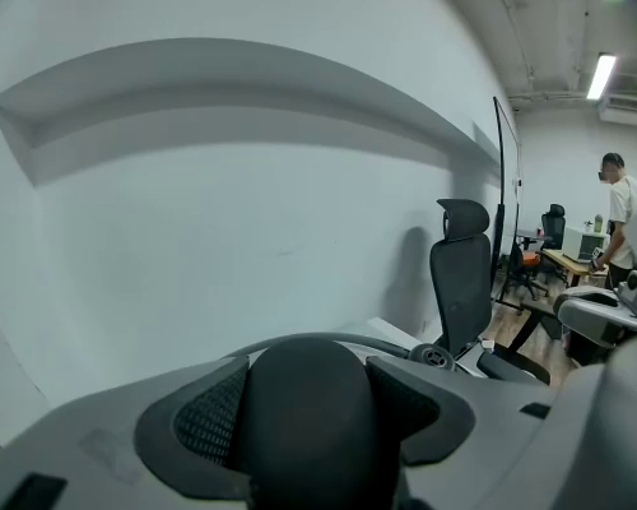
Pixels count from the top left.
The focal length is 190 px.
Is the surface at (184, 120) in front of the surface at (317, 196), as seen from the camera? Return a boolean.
True
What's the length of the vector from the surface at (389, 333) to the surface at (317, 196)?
19 inches.
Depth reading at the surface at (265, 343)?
21 inches.
